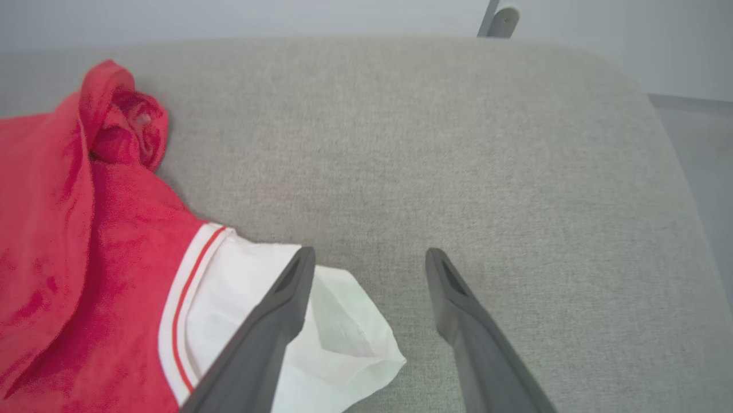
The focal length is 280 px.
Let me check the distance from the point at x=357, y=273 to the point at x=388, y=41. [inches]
8.7

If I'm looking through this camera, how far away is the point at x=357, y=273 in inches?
7.1

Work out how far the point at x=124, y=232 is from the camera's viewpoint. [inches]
6.6

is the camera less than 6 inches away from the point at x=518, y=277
No

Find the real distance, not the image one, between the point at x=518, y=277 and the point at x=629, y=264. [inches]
3.4

